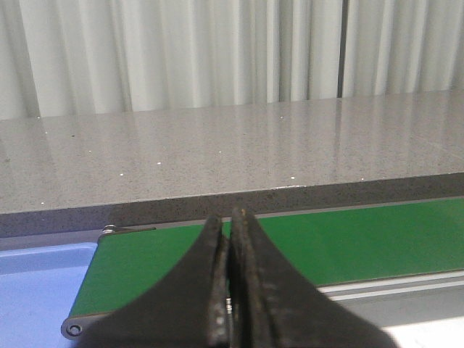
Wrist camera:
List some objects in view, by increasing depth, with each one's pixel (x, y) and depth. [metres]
- green conveyor belt: [330, 247]; 0.447 m
- white curtain: [58, 57]; 1.066 m

